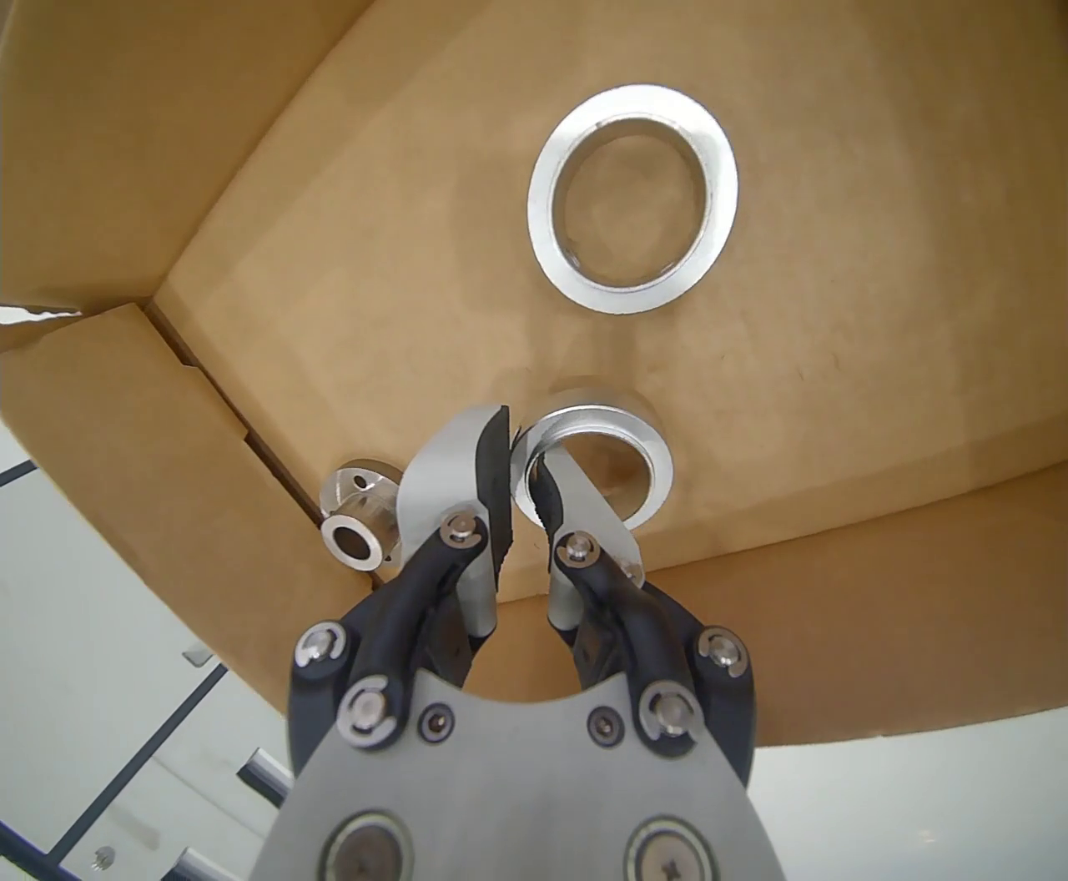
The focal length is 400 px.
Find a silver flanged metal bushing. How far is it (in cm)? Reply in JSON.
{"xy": [657, 111], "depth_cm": 8.3}
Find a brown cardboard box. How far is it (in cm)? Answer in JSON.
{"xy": [302, 218], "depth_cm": 13.1}
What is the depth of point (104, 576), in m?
0.496
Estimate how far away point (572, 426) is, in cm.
11.1
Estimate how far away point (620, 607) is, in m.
0.076
